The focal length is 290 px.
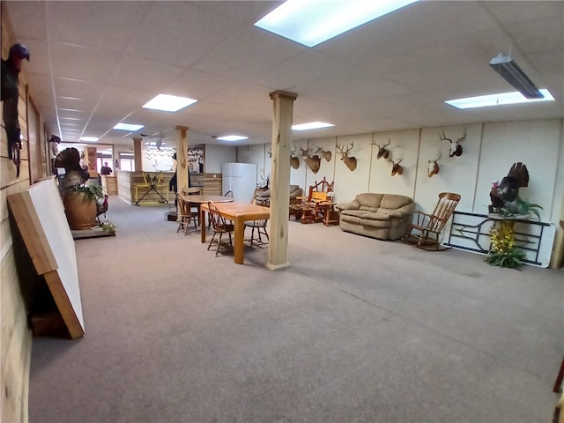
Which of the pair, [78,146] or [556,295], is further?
[78,146]

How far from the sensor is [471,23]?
1896 millimetres

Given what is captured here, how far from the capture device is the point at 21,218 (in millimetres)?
2059

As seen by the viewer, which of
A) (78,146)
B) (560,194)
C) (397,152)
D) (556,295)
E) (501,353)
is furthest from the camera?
(78,146)

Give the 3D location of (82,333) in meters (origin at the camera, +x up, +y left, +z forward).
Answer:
(-0.97, 1.59, 2.33)

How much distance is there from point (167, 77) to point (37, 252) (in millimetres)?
2107

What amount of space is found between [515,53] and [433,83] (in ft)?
2.82

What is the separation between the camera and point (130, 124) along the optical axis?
6.71 m

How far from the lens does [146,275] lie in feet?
12.0

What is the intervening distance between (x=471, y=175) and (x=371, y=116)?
2.28m

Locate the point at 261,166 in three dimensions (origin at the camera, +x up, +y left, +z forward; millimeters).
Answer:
(1676, 765, 10789)

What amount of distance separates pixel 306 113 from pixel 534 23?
11.0ft

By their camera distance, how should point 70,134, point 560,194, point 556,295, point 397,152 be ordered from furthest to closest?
point 70,134 > point 397,152 > point 560,194 > point 556,295

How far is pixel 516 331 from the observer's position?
103 inches

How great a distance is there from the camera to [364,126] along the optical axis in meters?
6.12

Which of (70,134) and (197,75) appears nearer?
(197,75)

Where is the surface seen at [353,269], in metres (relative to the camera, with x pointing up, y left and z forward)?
(-0.82, -1.03, 4.18)

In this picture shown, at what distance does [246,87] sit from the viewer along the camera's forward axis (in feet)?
11.5

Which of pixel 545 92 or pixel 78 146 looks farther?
pixel 78 146

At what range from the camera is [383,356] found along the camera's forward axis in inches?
86.9

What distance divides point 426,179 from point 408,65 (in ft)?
13.4

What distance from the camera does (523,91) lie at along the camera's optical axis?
8.93 feet

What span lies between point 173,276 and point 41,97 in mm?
3261
